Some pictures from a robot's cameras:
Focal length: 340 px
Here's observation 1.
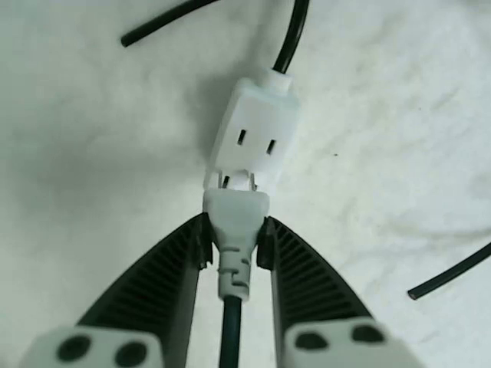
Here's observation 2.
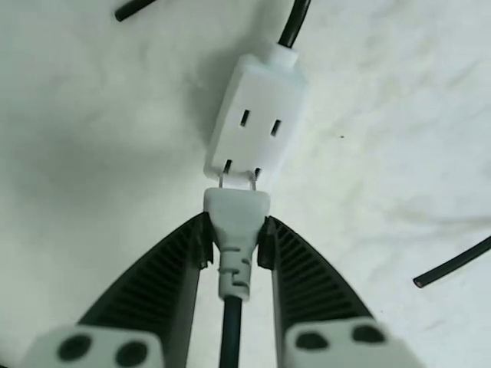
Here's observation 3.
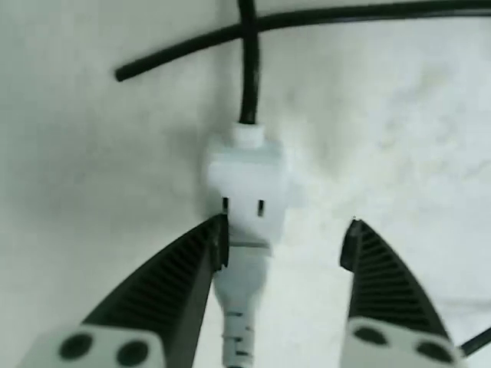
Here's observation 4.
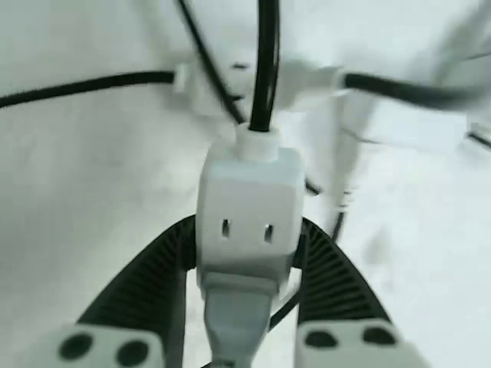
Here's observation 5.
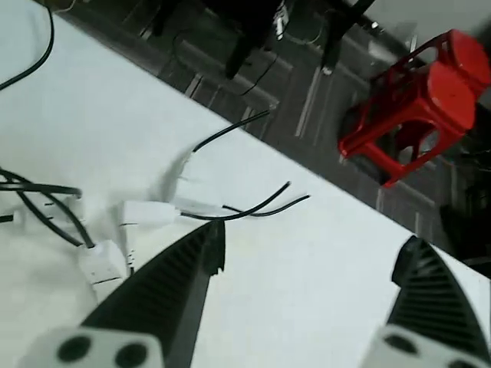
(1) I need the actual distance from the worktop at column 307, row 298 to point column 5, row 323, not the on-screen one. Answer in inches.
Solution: 10.8 inches
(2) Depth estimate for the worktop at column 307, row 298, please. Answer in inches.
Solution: 14.8 inches
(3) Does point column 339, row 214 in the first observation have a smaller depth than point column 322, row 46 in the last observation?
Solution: yep
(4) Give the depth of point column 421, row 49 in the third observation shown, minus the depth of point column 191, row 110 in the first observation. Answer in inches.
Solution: -2.2 inches
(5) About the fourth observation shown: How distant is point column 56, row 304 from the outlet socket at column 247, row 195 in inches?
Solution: 5.4 inches
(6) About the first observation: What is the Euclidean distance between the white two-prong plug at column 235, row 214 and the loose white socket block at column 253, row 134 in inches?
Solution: 1.6 inches
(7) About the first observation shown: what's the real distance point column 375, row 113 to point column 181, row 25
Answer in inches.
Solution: 3.9 inches
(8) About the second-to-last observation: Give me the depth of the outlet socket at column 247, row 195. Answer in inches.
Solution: 3.9 inches
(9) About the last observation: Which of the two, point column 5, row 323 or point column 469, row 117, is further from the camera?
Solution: point column 469, row 117
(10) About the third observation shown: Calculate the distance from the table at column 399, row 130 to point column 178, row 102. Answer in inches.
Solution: 3.2 inches
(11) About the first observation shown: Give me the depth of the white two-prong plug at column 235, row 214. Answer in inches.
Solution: 5.3 inches
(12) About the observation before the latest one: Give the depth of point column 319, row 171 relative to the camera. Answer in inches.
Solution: 6.8 inches
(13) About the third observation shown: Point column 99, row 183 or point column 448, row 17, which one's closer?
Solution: point column 448, row 17
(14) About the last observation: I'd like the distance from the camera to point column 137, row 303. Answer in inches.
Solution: 3.5 inches
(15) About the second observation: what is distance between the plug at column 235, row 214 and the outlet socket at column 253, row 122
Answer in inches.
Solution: 1.7 inches
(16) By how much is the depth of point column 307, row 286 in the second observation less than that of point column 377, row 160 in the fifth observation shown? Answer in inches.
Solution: 54.5 inches
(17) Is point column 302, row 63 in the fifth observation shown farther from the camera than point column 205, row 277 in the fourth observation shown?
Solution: yep
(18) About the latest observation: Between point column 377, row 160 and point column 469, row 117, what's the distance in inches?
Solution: 14.4 inches
